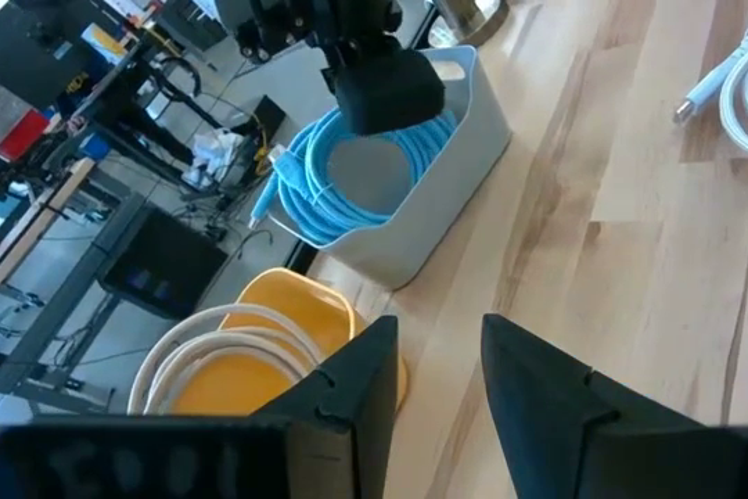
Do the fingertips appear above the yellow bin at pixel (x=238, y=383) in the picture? Yes
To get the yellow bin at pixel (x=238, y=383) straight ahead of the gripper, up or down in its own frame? down
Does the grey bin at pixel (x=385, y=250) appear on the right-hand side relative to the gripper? No
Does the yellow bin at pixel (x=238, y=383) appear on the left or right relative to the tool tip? left
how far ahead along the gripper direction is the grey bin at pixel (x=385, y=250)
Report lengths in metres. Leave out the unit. 0.217
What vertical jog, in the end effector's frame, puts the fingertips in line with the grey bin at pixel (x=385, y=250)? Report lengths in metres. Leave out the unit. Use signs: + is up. -0.055
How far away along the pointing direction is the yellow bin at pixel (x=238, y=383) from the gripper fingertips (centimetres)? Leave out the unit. 20.1
